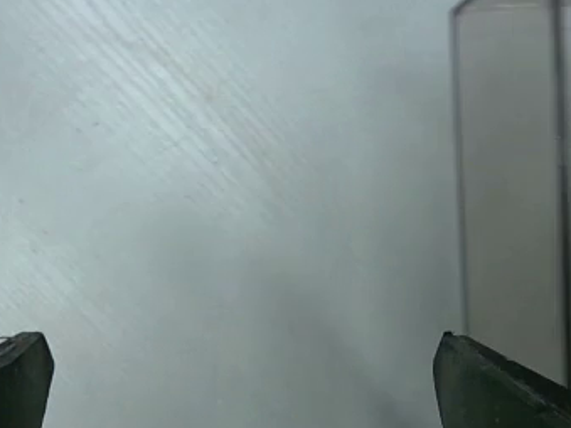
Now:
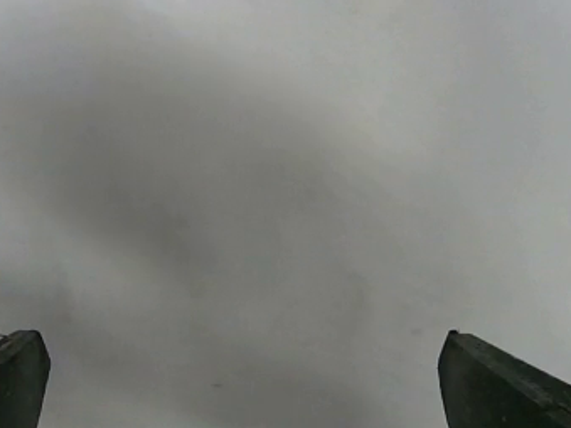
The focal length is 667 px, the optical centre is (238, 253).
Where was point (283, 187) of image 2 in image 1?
[344, 282]
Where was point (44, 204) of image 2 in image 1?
[224, 258]
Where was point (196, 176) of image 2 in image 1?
[300, 263]
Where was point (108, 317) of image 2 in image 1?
[237, 325]
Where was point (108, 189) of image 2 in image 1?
[256, 258]
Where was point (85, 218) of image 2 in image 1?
[240, 270]
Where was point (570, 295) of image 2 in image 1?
hidden
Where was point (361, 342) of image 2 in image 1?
[371, 386]
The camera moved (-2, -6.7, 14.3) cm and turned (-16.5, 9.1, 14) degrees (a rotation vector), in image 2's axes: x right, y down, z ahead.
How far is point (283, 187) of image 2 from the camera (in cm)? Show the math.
Match in image 1: (344, 282)
Lens distortion: small
Corrected for the turn = (344, 282) rotated by (16.5, -9.1, -14) degrees = (219, 75)
Parallax in y = 75 - 187 = -112 px
Pixels from centre = 75 - 253 = -178 px
Depth = (focal length × move down - pixels from centre × move ahead) / parallax = (667 × (-6.7) - (-178) × 14.3) / (-112) = (-4468.9 - (-2545.4)) / (-112) = -1923.5 / (-112) = 17.2 cm
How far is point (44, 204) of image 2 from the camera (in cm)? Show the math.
Match in image 1: (224, 258)
Lens distortion: small
Corrected for the turn = (224, 258) rotated by (16.5, -9.1, -14) degrees = (92, 78)
Parallax in y = 78 - 204 = -126 px
Pixels from centre = 78 - 253 = -175 px
Depth = (focal length × move down - pixels from centre × move ahead) / parallax = (667 × (-6.7) - (-175) × 14.3) / (-126) = (-4468.9 - (-2502.5)) / (-126) = -1966.4 / (-126) = 15.6 cm
